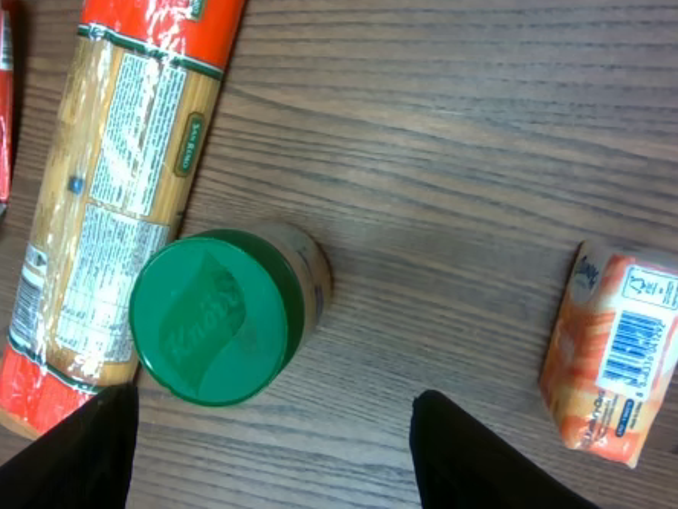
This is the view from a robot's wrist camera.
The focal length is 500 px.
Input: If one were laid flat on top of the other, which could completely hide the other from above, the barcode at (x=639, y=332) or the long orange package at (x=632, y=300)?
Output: the long orange package
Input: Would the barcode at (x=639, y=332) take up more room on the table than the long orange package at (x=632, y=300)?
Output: no
